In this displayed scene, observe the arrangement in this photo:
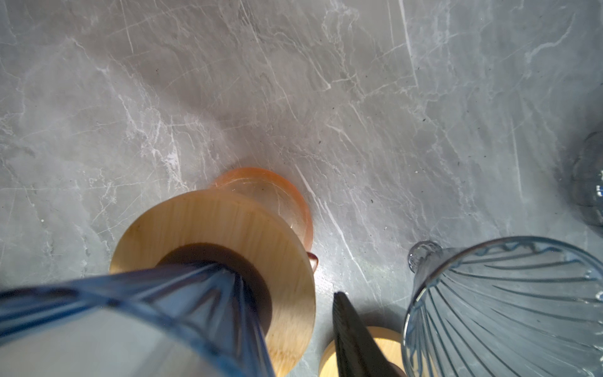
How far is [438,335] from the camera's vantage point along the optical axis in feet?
0.503

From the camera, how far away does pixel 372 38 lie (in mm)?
166

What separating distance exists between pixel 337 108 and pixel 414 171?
0.272 feet

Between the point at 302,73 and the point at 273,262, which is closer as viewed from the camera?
the point at 273,262

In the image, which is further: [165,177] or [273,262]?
[165,177]

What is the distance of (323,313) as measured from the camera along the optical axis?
20.8cm

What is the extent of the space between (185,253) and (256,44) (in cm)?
15.7

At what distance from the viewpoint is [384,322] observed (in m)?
0.205

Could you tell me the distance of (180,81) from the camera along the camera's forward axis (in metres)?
0.182

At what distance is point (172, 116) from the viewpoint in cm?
18.7

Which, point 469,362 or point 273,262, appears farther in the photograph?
point 469,362

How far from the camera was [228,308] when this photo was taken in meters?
0.074

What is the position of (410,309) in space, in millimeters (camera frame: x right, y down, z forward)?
(61, 62, 111)

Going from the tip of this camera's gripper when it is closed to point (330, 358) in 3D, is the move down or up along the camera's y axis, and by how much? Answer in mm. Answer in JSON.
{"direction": "down", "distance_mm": 94}

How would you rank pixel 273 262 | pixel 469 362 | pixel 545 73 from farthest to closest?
pixel 545 73
pixel 469 362
pixel 273 262

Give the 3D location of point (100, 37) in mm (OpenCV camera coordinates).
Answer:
(-166, -116, 180)

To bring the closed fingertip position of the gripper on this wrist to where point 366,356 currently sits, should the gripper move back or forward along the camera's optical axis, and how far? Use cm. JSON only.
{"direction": "back", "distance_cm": 3.4}

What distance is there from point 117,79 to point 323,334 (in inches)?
11.57

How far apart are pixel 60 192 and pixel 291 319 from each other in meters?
0.257

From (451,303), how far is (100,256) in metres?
0.326

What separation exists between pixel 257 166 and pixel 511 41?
0.219 metres

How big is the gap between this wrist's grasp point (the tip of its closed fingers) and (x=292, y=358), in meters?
0.029

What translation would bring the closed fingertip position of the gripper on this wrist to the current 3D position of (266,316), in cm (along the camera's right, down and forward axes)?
(-1.2, 0.7, 0.3)

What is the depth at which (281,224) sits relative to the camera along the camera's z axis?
0.095 m

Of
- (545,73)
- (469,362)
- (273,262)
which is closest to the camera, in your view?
(273,262)

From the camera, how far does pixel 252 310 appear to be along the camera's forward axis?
0.094 m

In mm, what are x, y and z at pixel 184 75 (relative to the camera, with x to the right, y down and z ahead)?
(-94, -86, 181)
